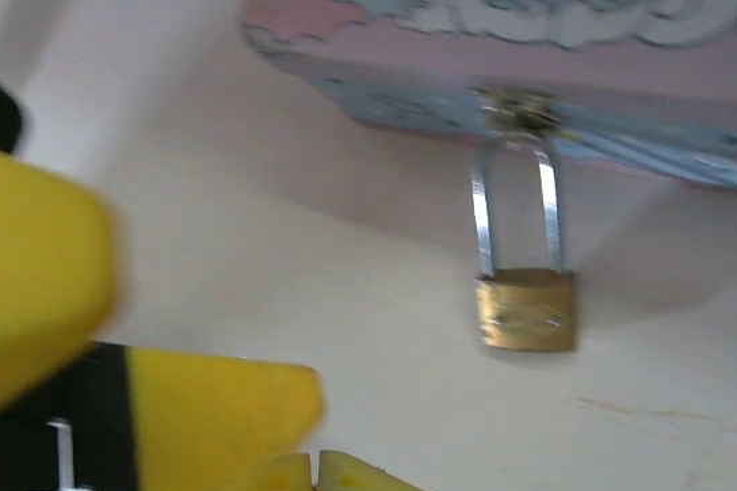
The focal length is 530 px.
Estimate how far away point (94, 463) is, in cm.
15.2
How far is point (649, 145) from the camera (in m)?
0.142
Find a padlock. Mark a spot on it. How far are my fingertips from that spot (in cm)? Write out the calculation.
Where the fingertips would meet: pixel (316, 482), depth: about 9.4 cm
Padlock: pixel (526, 305), depth: about 17.0 cm
Forward = object depth - fingertip depth = 17.0 - 9.4 = 7.6 cm
Right of the fingertips: about 6.9 cm
Down from the fingertips: about -2.9 cm
Straight-line distance = sqrt(forward^2 + right^2 + down^2) = sqrt(7.6^2 + 6.9^2 + (-2.9)^2) = 10.7 cm
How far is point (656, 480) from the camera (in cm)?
16.5
